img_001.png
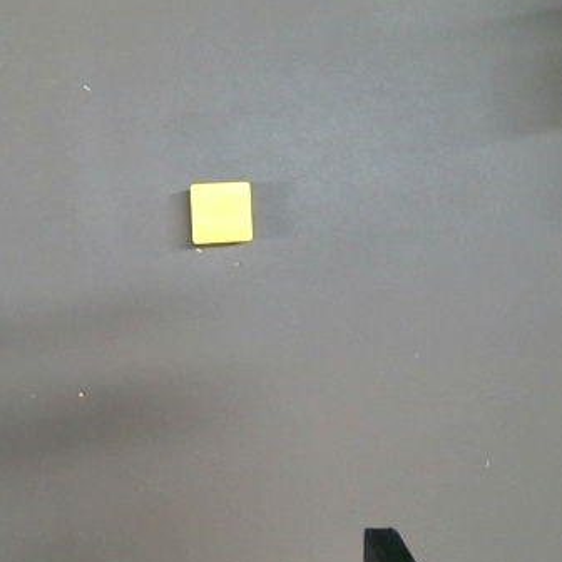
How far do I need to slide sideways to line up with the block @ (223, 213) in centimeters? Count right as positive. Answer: +2.0
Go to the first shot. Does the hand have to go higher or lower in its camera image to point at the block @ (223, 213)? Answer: up
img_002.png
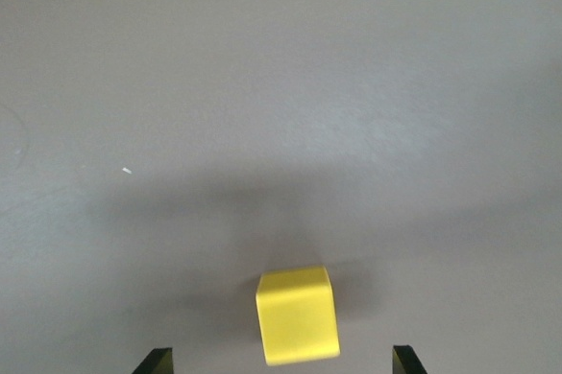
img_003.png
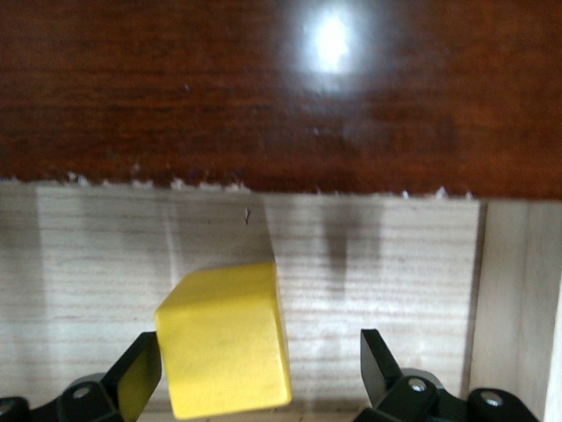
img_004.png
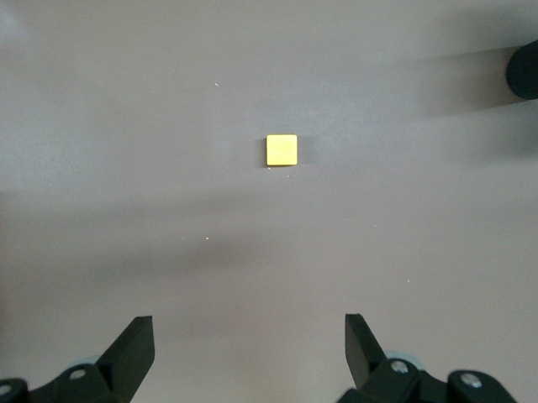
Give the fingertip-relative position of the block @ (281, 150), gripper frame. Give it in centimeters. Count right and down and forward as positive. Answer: (+3.1, -10.2, +39.0)
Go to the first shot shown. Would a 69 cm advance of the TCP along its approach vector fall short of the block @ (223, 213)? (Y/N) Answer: N
